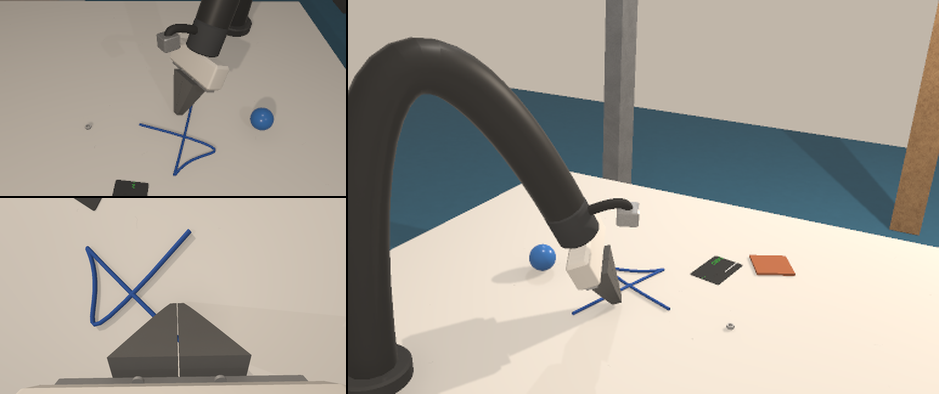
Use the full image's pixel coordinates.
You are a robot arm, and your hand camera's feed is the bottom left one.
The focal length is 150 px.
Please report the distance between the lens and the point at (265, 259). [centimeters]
Close to 12.9 cm.
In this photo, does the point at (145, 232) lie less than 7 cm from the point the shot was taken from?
No.
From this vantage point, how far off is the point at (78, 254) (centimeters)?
About 17.7 cm from the camera.
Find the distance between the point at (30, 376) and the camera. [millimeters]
194 mm, roughly.
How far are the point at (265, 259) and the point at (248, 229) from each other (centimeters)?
Straight line: 3.1 cm.
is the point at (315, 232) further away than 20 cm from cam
No.
